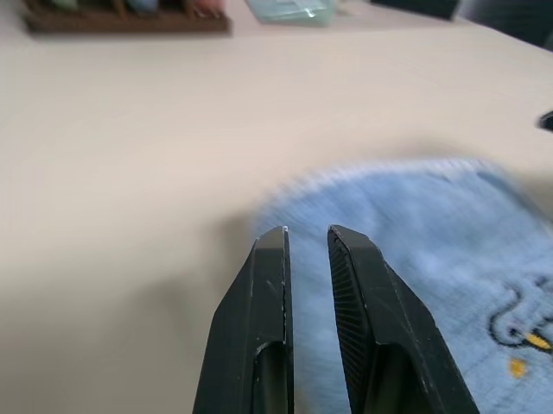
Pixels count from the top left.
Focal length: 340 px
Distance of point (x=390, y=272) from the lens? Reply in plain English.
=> That's 2.9 inches.
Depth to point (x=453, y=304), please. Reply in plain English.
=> Close to 6.3 inches.
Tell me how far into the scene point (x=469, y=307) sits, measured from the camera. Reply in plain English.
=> 6.4 inches.
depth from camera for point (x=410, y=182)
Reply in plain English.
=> Point (x=410, y=182) sits about 7.8 inches away.
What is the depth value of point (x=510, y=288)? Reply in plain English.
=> Roughly 6.8 inches from the viewpoint.
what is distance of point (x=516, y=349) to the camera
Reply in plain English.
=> Roughly 6.0 inches.
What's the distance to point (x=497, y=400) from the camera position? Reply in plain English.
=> Approximately 5.4 inches.
